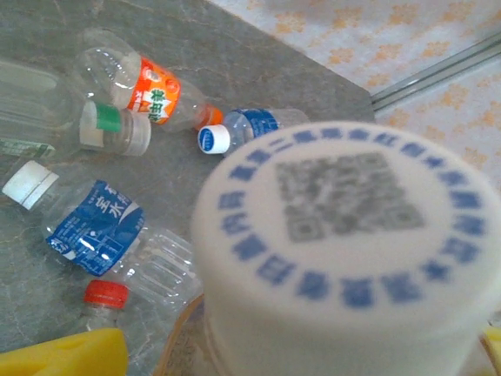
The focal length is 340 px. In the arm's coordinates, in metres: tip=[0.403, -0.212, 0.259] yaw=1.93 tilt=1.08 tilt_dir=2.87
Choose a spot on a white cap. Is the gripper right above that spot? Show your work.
White cap: at (28, 184)
Where the gripper would land: (40, 333)
Offset right in the picture ≈ -0.036 m
Offset up in the picture ≈ 0.097 m
Picture right, in the arm's axes = (cos(yaw), sin(yaw)) = (cos(1.93), sin(1.93)) = (-0.352, 0.936)
Picture up, in the arm's axes = (-sin(yaw), cos(yaw)) = (-0.936, -0.352)
Move = offset right · picture right + offset up · picture up = -0.036 · (-0.352, 0.936) + 0.097 · (-0.936, -0.352) = (-0.078, -0.068) m
New position = tip + move = (0.403, -0.212) + (-0.078, -0.068) = (0.325, -0.280) m
Length of the move = √((-0.078)² + (-0.068)²) = 0.103 m
Lined up (within 0.02 m)? 0.103 ≥ 0.02, so no
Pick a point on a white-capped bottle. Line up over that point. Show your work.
White-capped bottle: at (244, 125)
Where the gripper would land: (40, 333)
Offset right in the picture ≈ 0.140 m
Offset up in the picture ≈ 0.218 m
Picture right, in the arm's axes = (cos(yaw), sin(yaw)) = (cos(1.93), sin(1.93)) = (-0.352, 0.936)
Picture up, in the arm's axes = (-sin(yaw), cos(yaw)) = (-0.936, -0.352)
Move = offset right · picture right + offset up · picture up = 0.140 · (-0.352, 0.936) + 0.218 · (-0.936, -0.352) = (-0.253, 0.054) m
New position = tip + move = (0.403, -0.212) + (-0.253, 0.054) = (0.150, -0.158) m
Length of the move = √((-0.253)² + 0.054²) = 0.259 m
Lined up to begin with (within 0.02 m)? 0.259 ≥ 0.02, so no
